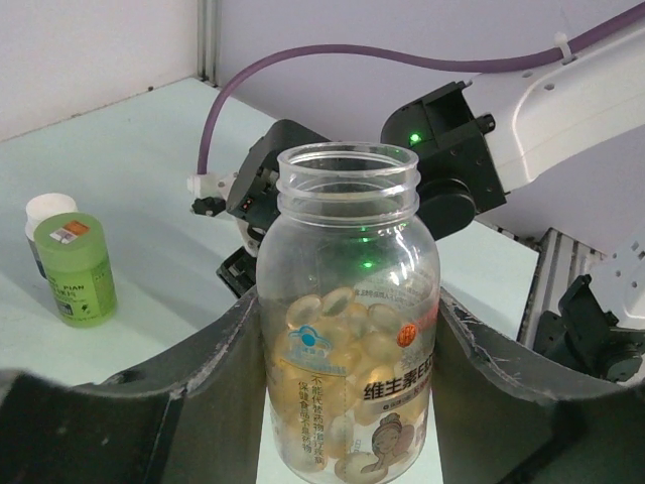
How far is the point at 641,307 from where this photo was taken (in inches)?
13.92

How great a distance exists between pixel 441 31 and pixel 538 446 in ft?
2.28

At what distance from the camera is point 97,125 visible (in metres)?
0.68

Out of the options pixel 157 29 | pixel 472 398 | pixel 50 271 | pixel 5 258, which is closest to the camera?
pixel 472 398

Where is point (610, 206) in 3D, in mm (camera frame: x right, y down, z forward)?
(456, -57, 646)

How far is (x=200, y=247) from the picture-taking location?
53.9 centimetres

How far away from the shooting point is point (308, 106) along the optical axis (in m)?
0.83

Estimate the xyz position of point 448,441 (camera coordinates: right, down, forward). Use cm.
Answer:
(3.3, 5.2, 11.0)

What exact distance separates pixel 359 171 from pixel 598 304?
0.40m

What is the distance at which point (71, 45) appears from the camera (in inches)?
25.26

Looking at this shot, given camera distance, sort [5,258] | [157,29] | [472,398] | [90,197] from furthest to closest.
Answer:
[157,29] > [90,197] > [5,258] > [472,398]

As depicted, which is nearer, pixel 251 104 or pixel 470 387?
pixel 470 387

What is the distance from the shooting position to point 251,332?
0.363 ft

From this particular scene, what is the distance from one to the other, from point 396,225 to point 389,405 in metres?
0.04

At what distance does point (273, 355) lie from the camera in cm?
11.1

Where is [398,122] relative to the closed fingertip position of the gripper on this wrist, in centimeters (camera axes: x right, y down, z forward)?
(3.9, -9.7, 13.1)

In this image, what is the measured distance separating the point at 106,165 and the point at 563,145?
57.3cm

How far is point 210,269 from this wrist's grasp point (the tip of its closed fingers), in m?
0.40

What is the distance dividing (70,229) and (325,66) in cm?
53.7

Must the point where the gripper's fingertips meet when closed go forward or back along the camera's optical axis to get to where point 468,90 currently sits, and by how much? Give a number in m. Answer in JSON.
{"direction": "forward", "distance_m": 0.113}

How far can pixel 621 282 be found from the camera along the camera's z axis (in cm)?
36.7

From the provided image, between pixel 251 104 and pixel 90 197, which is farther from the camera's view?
pixel 251 104

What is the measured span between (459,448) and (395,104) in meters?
0.71

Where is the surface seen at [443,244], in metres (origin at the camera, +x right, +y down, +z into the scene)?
(0.181, 0.004, 0.632)

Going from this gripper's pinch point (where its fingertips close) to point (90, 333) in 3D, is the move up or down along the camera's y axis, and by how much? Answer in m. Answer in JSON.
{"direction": "down", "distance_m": 0.068}

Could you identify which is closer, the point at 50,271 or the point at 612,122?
the point at 612,122

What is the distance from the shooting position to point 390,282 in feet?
0.32
